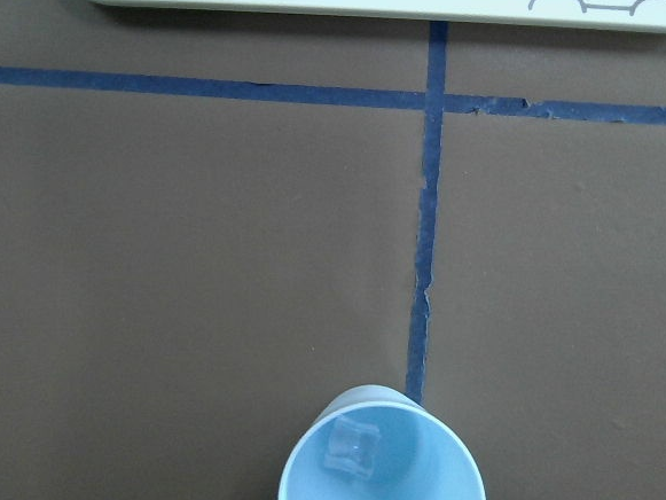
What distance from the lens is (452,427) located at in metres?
0.28

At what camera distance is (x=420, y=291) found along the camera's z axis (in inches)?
11.08

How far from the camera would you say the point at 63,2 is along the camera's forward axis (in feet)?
0.96

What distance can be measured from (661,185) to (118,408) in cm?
31.1

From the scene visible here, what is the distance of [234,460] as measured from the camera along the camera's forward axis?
0.28m

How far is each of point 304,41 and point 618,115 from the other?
6.80 inches

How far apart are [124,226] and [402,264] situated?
0.15 metres

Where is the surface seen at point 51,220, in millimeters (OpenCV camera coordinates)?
(-154, -16, 288)

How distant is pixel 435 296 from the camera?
0.28 m

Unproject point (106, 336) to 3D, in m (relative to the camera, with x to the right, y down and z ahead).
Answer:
(-0.122, 0.047, 0.285)

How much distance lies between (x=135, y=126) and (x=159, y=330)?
112 millimetres

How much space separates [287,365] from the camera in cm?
28.2

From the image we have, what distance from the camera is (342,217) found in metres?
0.28

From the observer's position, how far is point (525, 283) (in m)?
0.28

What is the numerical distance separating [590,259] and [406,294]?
0.10 m

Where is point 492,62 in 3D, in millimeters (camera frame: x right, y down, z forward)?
(86, -101, 285)

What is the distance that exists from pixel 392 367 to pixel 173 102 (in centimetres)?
18.6

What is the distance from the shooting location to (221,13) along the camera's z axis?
0.29 meters
